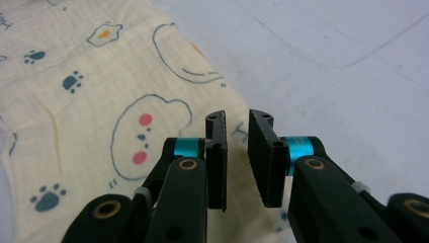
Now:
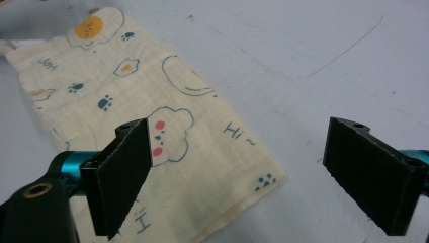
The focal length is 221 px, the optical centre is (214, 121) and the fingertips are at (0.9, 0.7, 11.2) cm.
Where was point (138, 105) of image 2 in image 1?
[116, 89]
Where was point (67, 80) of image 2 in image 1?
[24, 45]
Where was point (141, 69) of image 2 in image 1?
[123, 38]
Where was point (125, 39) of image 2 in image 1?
out of view
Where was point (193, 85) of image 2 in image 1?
[194, 67]
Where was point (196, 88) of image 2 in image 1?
[198, 72]
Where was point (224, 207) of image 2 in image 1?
out of view
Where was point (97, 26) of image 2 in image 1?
out of view
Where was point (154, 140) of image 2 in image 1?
[136, 140]
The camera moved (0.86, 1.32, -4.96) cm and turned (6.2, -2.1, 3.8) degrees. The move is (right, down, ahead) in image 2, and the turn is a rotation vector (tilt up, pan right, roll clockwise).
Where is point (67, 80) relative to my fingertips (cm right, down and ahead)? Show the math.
Same point in image 1: (24, 45)
Lens distortion: small
Without the rotation = (24, 45) rotated by (-6.2, 2.1, -3.8) degrees = (39, 84)
Parallax in x = 39 − 67 = -28 px
Pixels from centre = 39 − 214 = -175 px
Depth = (focal length × move right − pixels from centre × move ahead) ÷ parallax = (221 × 0.86 − (-175) × (-4.96)) ÷ (-28) = (190.06 − 868) ÷ (-28) = -677.94 ÷ (-28) = 24.2 cm
Right of the camera ≈ -16.3 cm
Down from the camera ≈ -4.5 cm
From the fingertips = (right, down, depth) − fingertips = (-16.3, -4.5, 24.2) − (0.9, 0.7, 11.2) = (-17.2, -5.2, 13.0) cm
Between the fingers? no
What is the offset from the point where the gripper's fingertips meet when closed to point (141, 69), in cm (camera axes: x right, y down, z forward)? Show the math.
Same point in image 1: (123, 38)
Lens distortion: small
Without the rotation = (123, 38) rotated by (-6.2, 2.1, -3.8) degrees = (131, 71)
Parallax in x = 131 − 141 = -10 px
Pixels from centre = 131 − 214 = -83 px
Depth = (focal length × move right − pixels from centre × move ahead) ÷ parallax = (221 × 0.86 − (-83) × (-4.96)) ÷ (-10) = (190.06 − 411.68) ÷ (-10) = -221.62 ÷ (-10) = 22.2 cm
Right of the camera = (x − centre x) × depth ÷ focal length = (141 − 214) × 22.2 ÷ 221 = -7.3 cm
Down from the camera = (y − centre y) × depth ÷ focal length = (69 − 121) × 22.2 ÷ 221 = -5.2 cm
From the fingertips = (right, down, depth) − fingertips = (-7.3, -5.2, 22.2) − (0.9, 0.7, 11.2) = (-8.2, -5.9, 11.0) cm
Between the fingers? no
